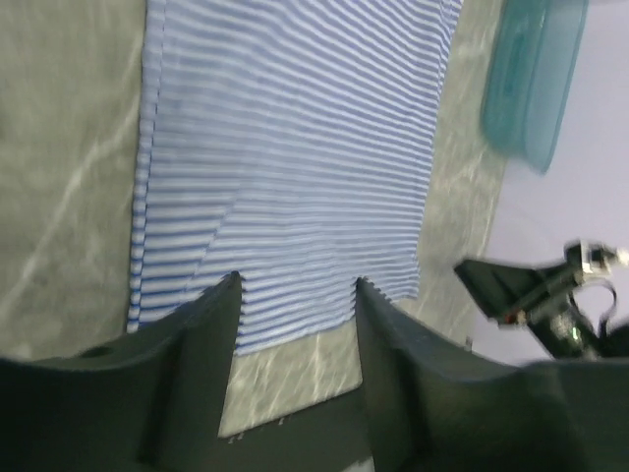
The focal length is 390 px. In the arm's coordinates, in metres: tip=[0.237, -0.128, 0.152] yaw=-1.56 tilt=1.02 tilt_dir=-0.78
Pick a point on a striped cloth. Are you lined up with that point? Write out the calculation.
Striped cloth: pixel (289, 113)
Spot straight below the gripper: (132, 228)
Gap right in the image ≈ 0.136 m
Gap up in the image ≈ 0.078 m
Image right, in the arm's axes = (cos(yaw), sin(yaw)) = (cos(-1.56), sin(-1.56)) = (0.011, -1.000)
Image up, in the arm's axes = (-sin(yaw), cos(yaw)) = (1.000, 0.011)
Move = gap right * image right + gap up * image up = 0.136 * (0.011, -1.000) + 0.078 * (1.000, 0.011) = (0.079, -0.135) m
New position = tip + move = (0.237, -0.128) + (0.079, -0.135) = (0.316, -0.263) m
Length of the move = sqrt(0.079^2 + (-0.135)^2) = 0.156 m
Lined up (within 0.02 m)? 0.156 >= 0.02, so no
